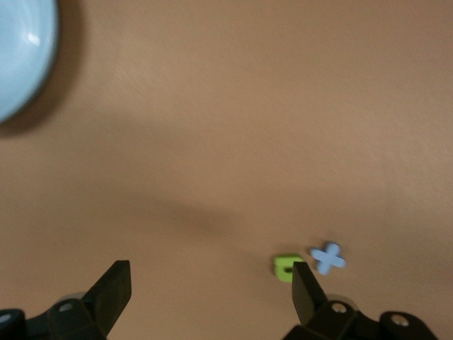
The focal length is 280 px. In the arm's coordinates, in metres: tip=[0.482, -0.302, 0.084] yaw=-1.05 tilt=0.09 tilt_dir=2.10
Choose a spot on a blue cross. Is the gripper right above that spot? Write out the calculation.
Blue cross: pixel (328, 258)
Where the gripper would land: (227, 231)
Offset right in the image ≈ 0.090 m
Offset up in the image ≈ -0.022 m
Image right, in the arm's axes = (cos(yaw), sin(yaw)) = (cos(-1.05), sin(-1.05)) = (0.498, -0.867)
Image up, in the arm's axes = (-sin(yaw), cos(yaw)) = (0.867, 0.498)
Move = offset right × image right + offset up × image up = 0.090 × (0.498, -0.867) + (-0.022) × (0.867, 0.498) = (0.026, -0.089) m
Goal = tip + move = (0.482, -0.302) + (0.026, -0.089) = (0.508, -0.391) m
Length of the move = √(0.026² + (-0.089)²) = 0.093 m
Lined up (within 0.02 m)? 0.093 ≥ 0.02, so no
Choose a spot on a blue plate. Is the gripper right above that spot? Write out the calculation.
Blue plate: pixel (29, 21)
Where the gripper would land: (227, 231)
Offset right in the image ≈ -0.171 m
Offset up in the image ≈ 0.194 m
Image right, in the arm's axes = (cos(yaw), sin(yaw)) = (cos(-1.05), sin(-1.05)) = (0.498, -0.867)
Image up, in the arm's axes = (-sin(yaw), cos(yaw)) = (0.867, 0.498)
Move = offset right × image right + offset up × image up = -0.171 × (0.498, -0.867) + 0.194 × (0.867, 0.498) = (0.083, 0.245) m
Goal = tip + move = (0.482, -0.302) + (0.083, 0.245) = (0.565, -0.057) m
Length of the move = √(0.083² + 0.245²) = 0.259 m
Lined up (within 0.02 m)? 0.259 ≥ 0.02, so no
